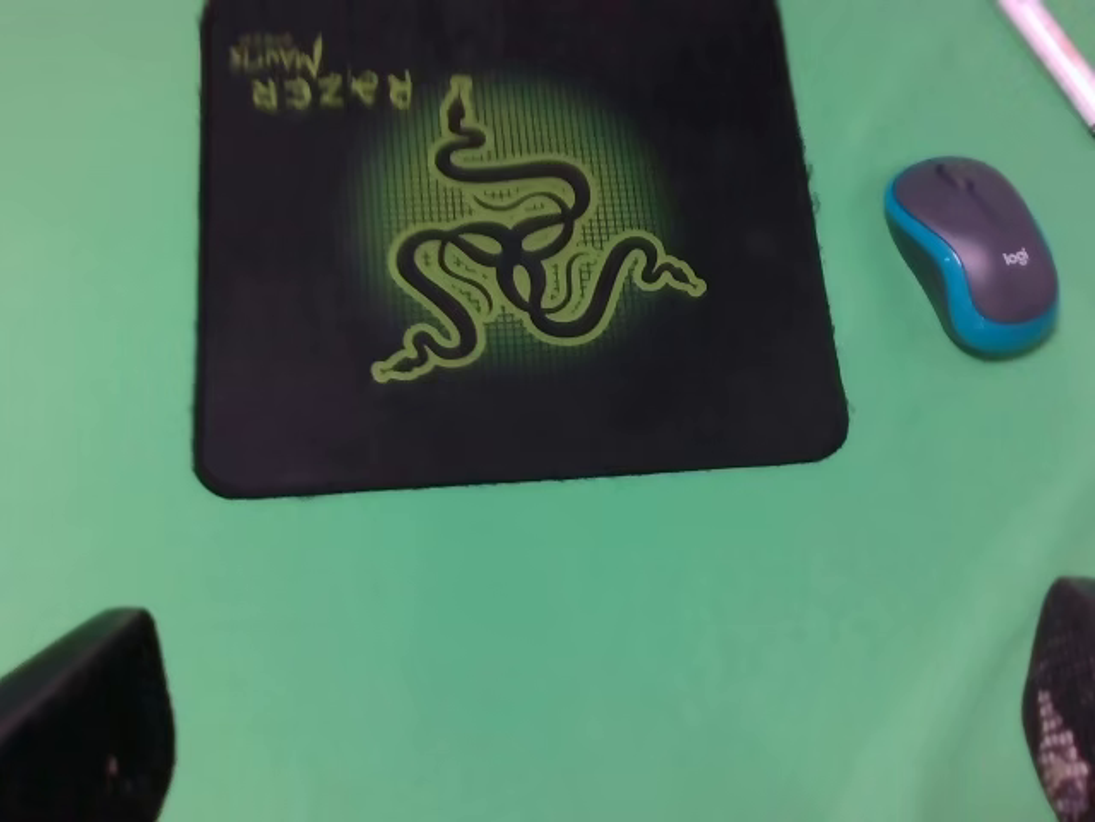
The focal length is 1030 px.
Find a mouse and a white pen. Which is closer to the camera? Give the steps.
Mouse: at (967, 235), depth ~ 44.9 cm
White pen: at (1039, 33), depth ~ 51.3 cm
Depths: 44.9 < 51.3
Answer: mouse
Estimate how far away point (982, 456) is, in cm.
45.6
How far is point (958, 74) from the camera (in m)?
0.513
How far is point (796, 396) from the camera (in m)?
0.454
